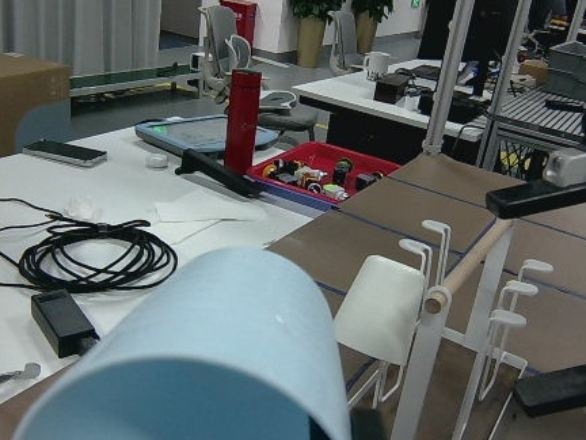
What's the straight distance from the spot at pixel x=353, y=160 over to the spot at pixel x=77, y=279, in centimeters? 75.6
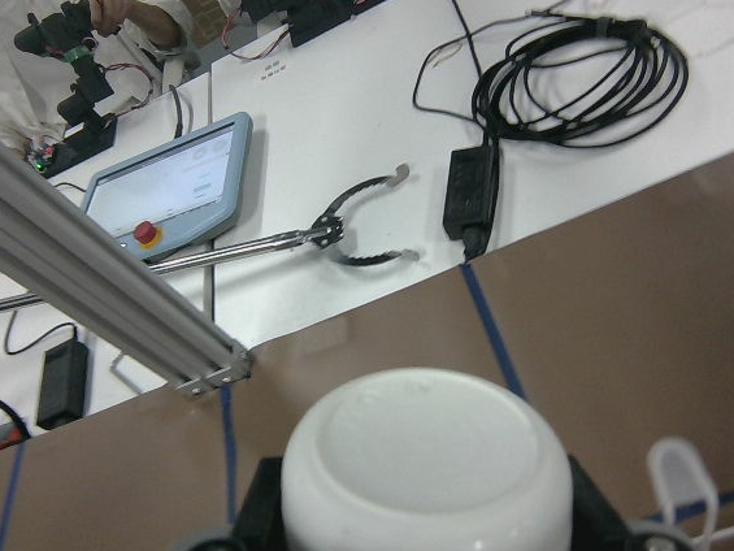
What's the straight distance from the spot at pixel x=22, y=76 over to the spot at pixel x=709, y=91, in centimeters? 138.1
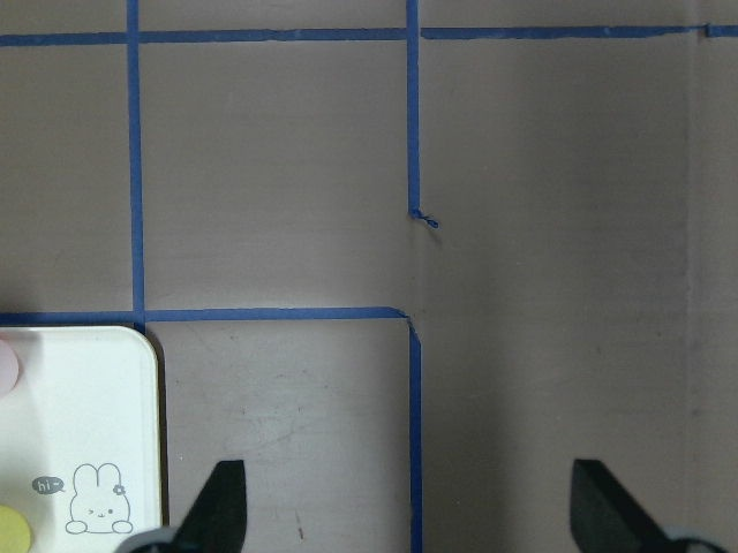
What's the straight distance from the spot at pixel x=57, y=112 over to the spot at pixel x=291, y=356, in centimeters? 29.4
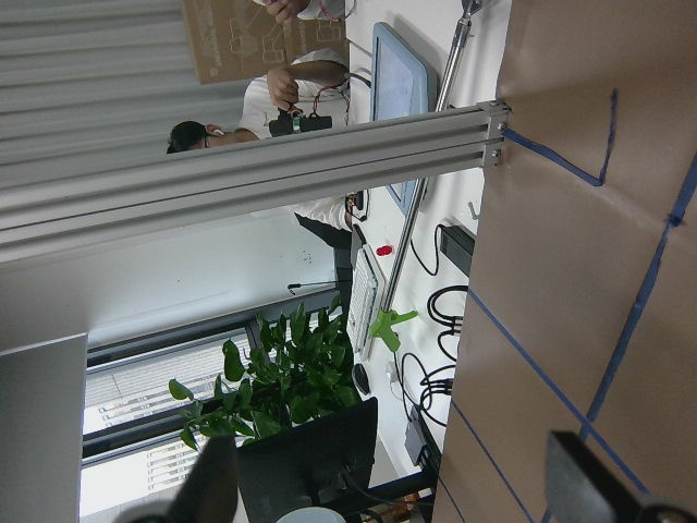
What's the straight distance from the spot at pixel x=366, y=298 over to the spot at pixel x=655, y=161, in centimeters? 98.4
